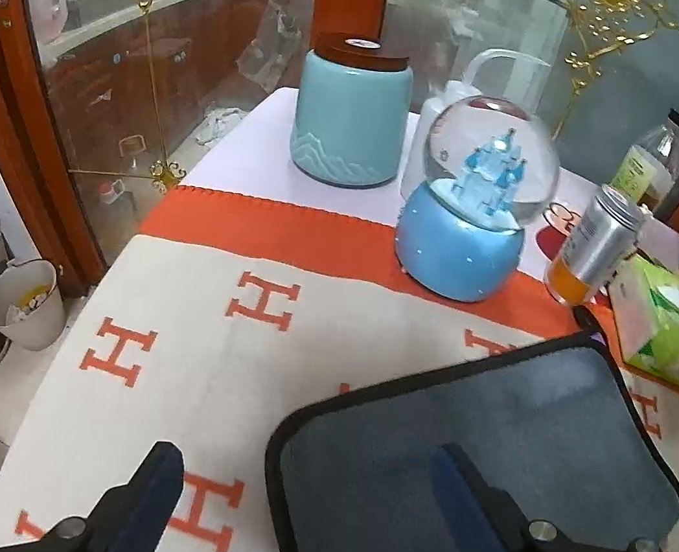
Let me know the depth of point (x=254, y=43). Reply in plain English.
=> Around 582 mm.
In this picture, how far from the camera is point (x=381, y=10)? Reply in plain English.
=> The depth is 472 mm.
does point (x=490, y=471) exceed 470 mm in distance from the camera
Return a boolean.
=> false
